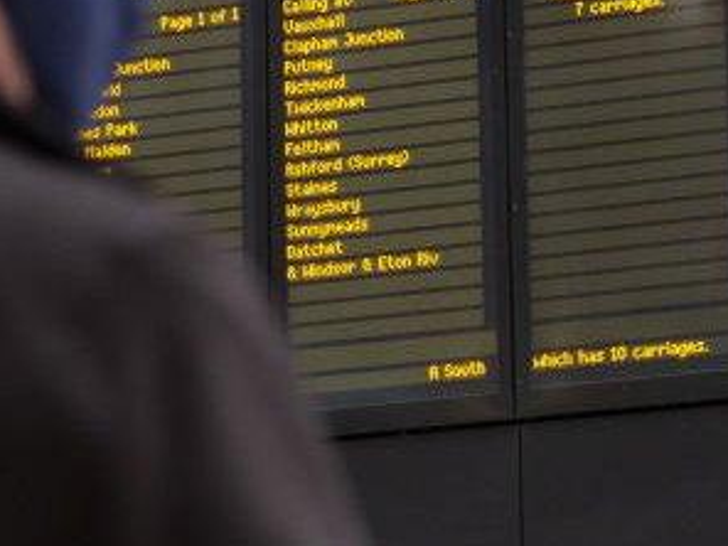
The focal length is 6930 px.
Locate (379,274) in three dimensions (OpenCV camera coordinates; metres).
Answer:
(0.04, 0.00, 18.50)

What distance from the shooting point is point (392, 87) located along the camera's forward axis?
18.7 meters

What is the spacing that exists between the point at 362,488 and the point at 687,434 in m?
1.03

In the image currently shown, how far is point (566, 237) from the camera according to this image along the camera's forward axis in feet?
59.5

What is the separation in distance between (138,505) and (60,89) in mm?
457

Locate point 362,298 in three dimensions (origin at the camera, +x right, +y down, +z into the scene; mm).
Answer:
(-3, 69, 18490)

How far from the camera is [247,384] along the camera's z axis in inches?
92.8

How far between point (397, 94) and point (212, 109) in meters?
0.66

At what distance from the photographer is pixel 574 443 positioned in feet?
59.5

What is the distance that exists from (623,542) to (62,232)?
15834 mm

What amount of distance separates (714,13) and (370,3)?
46.7 inches

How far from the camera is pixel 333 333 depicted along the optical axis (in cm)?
1854

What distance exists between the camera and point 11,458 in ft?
7.50

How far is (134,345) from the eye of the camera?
2.32m

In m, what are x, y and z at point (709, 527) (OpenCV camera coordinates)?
(0.90, 0.66, 17.99)

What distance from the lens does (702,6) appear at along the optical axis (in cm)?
1811

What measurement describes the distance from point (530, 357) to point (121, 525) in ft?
52.1

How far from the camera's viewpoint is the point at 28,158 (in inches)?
97.7
